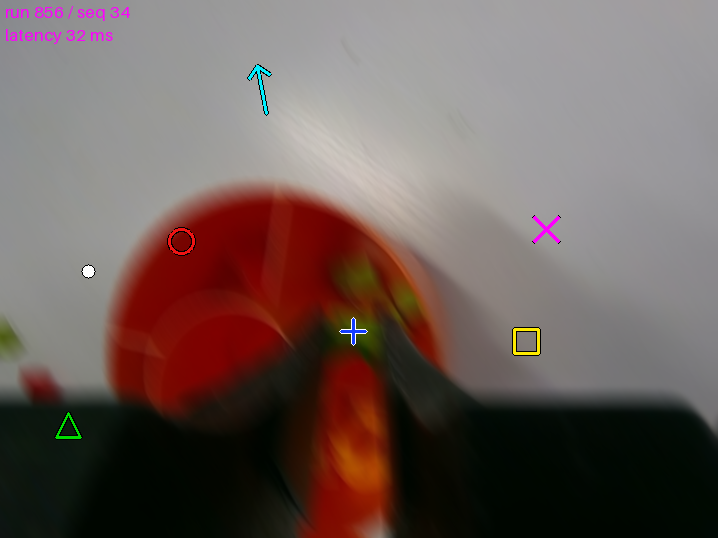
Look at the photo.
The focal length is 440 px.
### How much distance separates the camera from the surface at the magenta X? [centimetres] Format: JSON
{"estimate_cm": 23.9}

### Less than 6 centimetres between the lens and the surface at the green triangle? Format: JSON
{"estimate": true}

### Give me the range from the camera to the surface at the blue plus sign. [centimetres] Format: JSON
{"estimate_cm": 14.7}

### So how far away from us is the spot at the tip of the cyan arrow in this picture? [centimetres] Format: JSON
{"estimate_cm": 28.2}

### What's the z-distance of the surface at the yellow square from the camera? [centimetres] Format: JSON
{"estimate_cm": 24.2}

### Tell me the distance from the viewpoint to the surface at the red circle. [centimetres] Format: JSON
{"estimate_cm": 20.0}

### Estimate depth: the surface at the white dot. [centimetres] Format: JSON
{"estimate_cm": 31.5}

